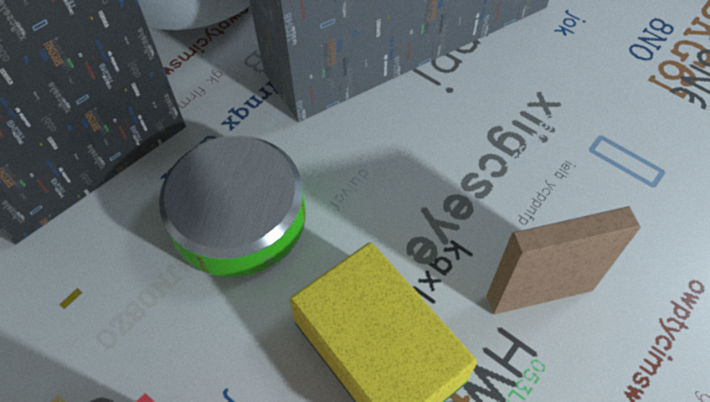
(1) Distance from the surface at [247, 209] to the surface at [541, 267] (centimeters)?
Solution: Around 17 cm
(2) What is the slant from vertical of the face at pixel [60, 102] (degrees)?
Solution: Around 0 deg
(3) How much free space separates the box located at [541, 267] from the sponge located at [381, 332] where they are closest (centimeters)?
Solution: Around 4 cm
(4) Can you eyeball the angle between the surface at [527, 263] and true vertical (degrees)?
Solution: Around 0 deg
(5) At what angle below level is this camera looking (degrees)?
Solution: Around 59 deg
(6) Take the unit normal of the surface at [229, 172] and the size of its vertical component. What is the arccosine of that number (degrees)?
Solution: Around 0 deg
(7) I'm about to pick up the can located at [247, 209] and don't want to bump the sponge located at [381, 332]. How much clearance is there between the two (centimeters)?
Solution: Around 3 cm
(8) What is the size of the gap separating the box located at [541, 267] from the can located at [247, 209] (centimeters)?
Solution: Around 12 cm
